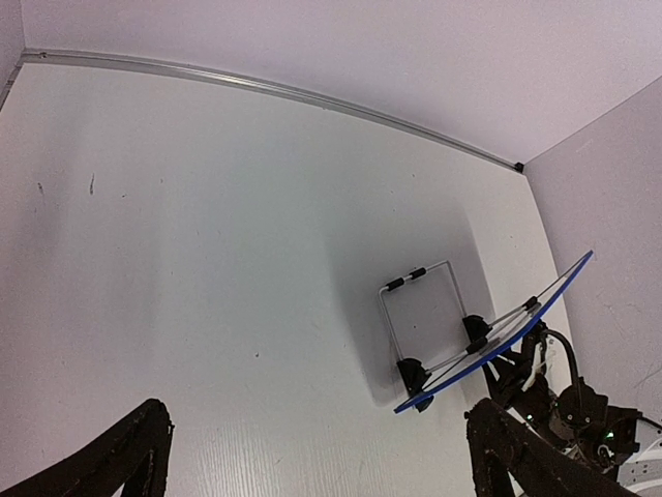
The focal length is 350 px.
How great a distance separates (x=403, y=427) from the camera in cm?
40.6

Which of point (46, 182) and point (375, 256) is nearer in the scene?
point (46, 182)

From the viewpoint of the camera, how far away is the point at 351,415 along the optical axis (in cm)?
38.1

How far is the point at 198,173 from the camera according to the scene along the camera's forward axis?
40.7 centimetres

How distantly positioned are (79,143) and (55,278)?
167mm

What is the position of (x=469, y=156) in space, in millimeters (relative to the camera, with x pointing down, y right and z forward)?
(-189, 327, 723)

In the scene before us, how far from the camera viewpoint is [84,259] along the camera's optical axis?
30.8 cm

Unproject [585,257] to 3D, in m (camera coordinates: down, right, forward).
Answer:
(0.021, 0.356, 0.384)

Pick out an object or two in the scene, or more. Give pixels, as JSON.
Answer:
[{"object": "wire stand", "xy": [414, 275]}]

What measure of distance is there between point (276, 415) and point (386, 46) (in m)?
0.541

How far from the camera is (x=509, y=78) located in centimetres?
56.7

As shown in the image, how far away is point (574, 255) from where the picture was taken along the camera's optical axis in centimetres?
73.9

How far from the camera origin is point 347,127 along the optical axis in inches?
22.12

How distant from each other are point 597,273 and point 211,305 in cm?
85.4

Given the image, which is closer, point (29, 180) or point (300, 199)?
point (29, 180)

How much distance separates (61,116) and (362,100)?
49.8 centimetres

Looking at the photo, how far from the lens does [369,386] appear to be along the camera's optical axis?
0.406m

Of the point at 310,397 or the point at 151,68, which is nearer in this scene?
the point at 310,397
